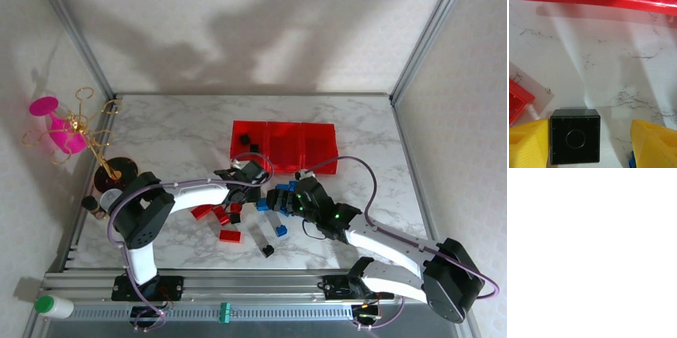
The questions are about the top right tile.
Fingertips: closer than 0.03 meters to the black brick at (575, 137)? Yep.
